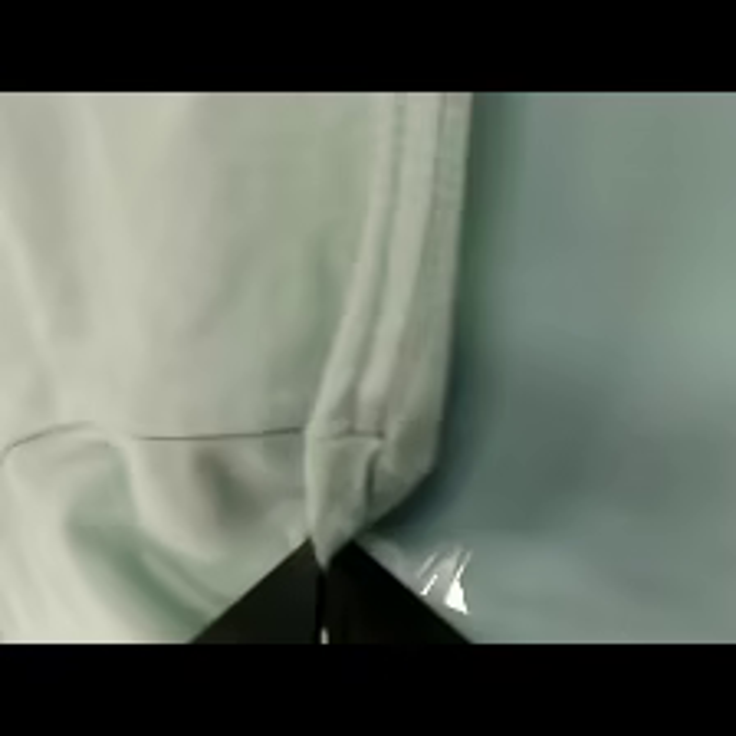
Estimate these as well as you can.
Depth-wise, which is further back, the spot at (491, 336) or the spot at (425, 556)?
The spot at (425, 556).
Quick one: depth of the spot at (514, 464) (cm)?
14.9 cm from the camera.
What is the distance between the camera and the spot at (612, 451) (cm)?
I'd estimate 13.6 cm.
